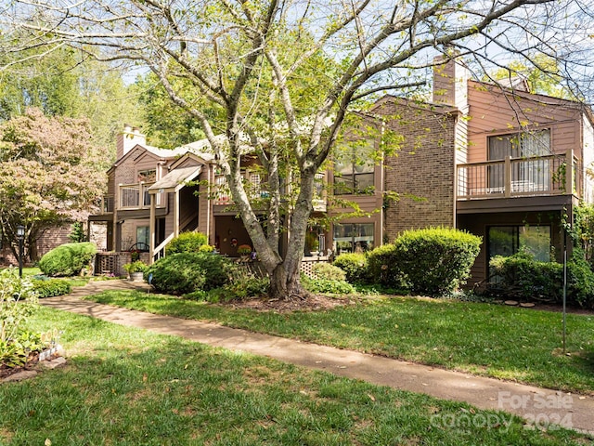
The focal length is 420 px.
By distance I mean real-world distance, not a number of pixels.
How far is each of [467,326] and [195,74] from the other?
7.74 m

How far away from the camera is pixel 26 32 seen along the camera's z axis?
25.5 feet

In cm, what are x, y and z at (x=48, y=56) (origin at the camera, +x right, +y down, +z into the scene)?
(-519, -348, 871)

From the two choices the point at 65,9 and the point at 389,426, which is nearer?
the point at 389,426

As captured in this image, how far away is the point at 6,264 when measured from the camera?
82.2ft

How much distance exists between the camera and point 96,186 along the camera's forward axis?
21156mm

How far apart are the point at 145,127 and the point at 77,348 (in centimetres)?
3384

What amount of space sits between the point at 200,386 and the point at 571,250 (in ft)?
37.0

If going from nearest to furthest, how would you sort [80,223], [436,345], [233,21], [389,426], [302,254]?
[389,426] → [436,345] → [233,21] → [302,254] → [80,223]

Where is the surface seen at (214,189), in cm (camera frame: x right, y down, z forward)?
(-344, -142, 1745)

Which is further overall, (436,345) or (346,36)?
(346,36)

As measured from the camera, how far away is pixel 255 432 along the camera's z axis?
3.45m

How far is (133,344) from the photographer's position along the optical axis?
633 centimetres

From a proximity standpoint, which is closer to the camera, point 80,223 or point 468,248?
point 468,248

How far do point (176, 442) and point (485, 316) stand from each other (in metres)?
7.54

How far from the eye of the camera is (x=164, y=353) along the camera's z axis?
5773 millimetres

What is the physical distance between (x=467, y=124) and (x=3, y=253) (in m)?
27.1

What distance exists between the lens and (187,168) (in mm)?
19781

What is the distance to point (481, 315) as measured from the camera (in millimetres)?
9023

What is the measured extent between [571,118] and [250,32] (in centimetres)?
949

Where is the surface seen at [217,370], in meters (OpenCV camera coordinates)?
(-0.96, 1.77, 5.02)

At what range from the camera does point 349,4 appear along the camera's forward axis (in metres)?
9.11

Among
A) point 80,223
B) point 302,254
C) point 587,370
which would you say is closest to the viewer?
point 587,370
